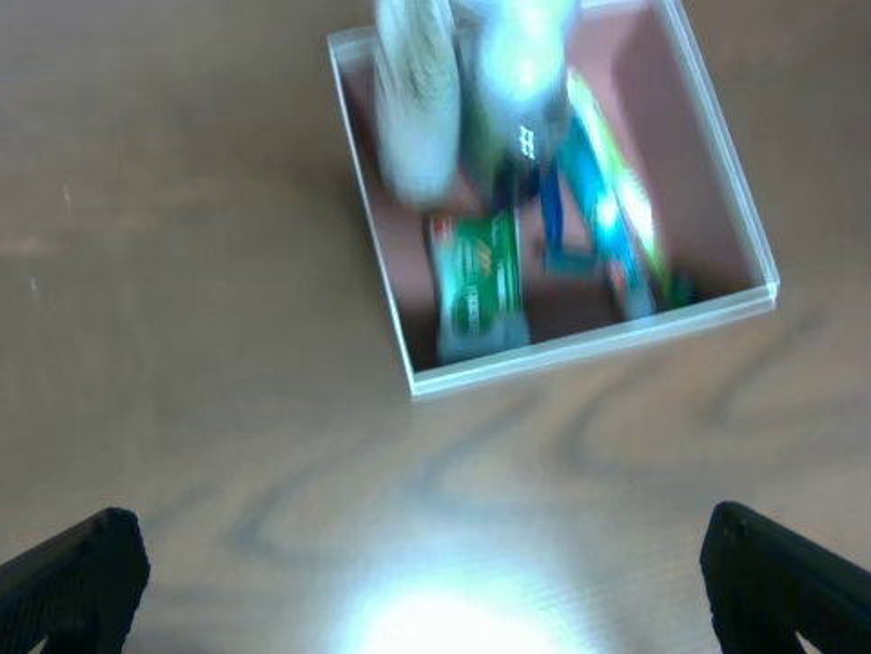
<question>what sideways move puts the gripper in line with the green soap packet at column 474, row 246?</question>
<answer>right: 3.9 cm</answer>
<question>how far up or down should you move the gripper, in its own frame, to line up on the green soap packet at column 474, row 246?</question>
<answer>down: 4.1 cm</answer>
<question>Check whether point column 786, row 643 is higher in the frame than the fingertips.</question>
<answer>no</answer>
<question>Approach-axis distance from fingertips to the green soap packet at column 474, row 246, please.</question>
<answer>27.4 cm</answer>
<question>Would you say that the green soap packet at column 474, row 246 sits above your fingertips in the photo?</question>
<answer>yes</answer>
